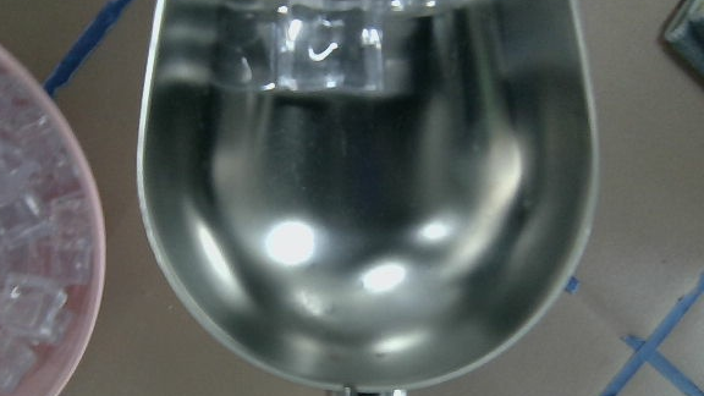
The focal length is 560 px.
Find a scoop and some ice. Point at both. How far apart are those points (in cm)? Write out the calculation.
Scoop: pixel (368, 213), depth ≈ 14.8 cm
Ice: pixel (32, 301), depth ≈ 26.0 cm
Offset across the image ≈ 14.7 cm
Depth offset = 26.0 - 14.8 = 11.2 cm
Total distance = sqrt(offset across the image^2 + depth offset^2) = sqrt(14.7^2 + 11.2^2) = 18.5 cm
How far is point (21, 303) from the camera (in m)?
0.260
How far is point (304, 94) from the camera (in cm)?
15.5
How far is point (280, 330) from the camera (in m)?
0.130
